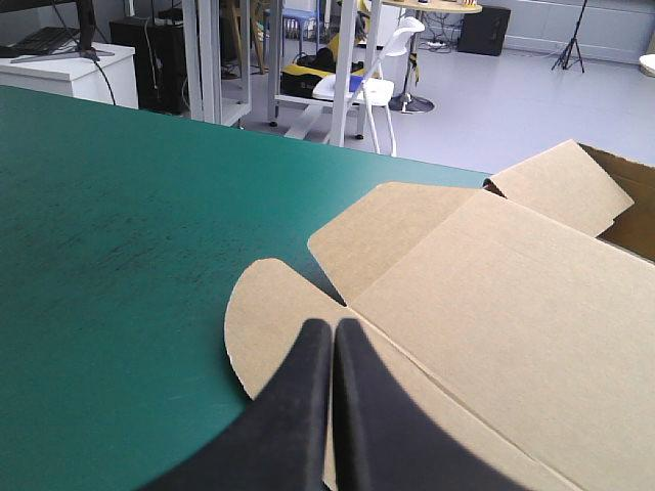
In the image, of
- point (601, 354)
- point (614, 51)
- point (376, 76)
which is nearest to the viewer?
point (601, 354)

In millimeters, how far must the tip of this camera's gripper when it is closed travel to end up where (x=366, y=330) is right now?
271

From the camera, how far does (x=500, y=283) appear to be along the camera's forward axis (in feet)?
1.307

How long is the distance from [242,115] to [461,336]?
214.6 cm

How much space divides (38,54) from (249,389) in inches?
73.82

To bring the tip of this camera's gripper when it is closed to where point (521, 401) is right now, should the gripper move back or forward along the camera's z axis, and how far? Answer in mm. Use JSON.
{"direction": "forward", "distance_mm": 210}

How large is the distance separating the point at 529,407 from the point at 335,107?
1.604 meters

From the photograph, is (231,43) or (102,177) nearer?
(102,177)

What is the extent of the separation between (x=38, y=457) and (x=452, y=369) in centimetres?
27.2

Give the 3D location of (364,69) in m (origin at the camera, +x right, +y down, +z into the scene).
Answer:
(0.175, -0.691, 2.274)

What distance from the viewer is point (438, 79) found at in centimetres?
343.5

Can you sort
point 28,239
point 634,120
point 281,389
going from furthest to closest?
point 634,120, point 28,239, point 281,389

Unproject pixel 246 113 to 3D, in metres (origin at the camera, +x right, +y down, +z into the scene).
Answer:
(-0.382, -0.528, 2.431)

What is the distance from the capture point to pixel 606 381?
1.089ft

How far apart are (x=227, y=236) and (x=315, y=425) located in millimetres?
491

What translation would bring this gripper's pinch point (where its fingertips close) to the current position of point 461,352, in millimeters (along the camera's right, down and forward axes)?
(95, 60, 240)

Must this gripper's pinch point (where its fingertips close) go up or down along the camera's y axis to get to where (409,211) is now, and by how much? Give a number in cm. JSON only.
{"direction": "up", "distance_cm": 4.3}

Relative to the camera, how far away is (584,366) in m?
0.341

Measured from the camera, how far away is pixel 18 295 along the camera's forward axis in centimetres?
44.4

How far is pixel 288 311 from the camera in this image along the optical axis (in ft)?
1.346

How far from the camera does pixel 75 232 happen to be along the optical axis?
536mm

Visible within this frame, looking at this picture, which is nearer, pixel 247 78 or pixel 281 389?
pixel 281 389

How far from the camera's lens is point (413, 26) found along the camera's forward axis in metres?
2.267

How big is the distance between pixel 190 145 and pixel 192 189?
0.150 meters

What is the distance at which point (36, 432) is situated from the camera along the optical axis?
330mm

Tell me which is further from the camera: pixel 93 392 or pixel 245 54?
pixel 245 54

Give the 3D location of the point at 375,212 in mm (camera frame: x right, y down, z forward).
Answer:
(49, -11, 500)
